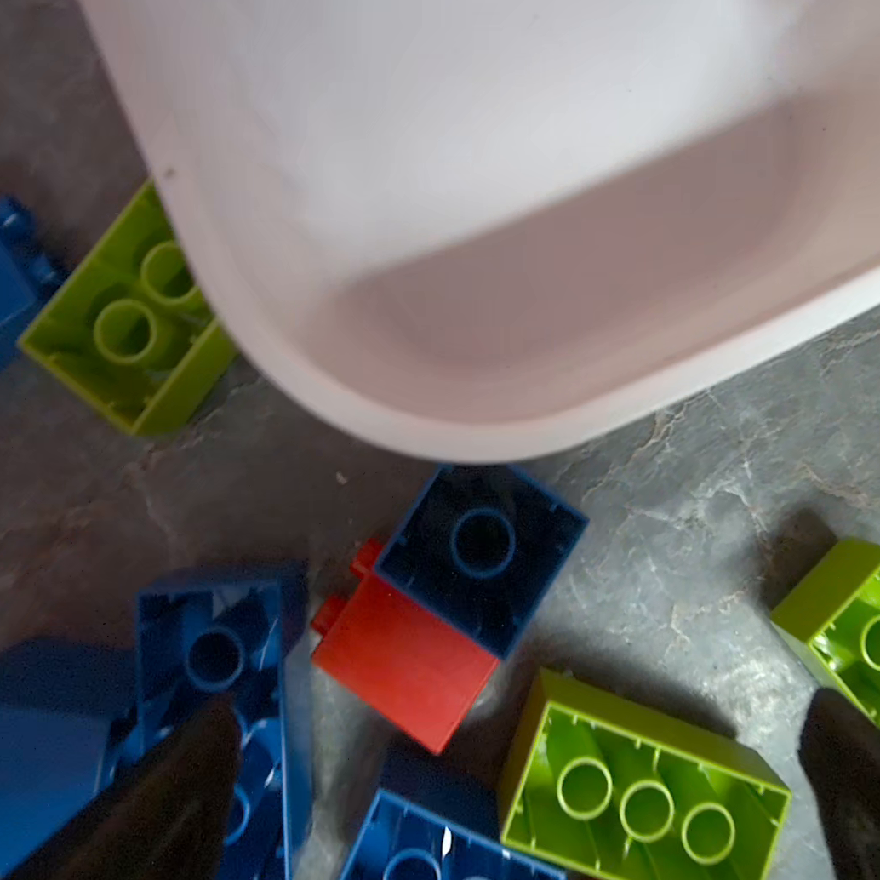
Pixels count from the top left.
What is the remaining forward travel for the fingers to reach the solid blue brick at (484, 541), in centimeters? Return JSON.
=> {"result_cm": 3.4}
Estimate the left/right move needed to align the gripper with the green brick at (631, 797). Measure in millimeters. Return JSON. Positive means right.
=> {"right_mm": 28}
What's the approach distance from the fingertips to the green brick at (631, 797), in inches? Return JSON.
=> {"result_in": 0.9}
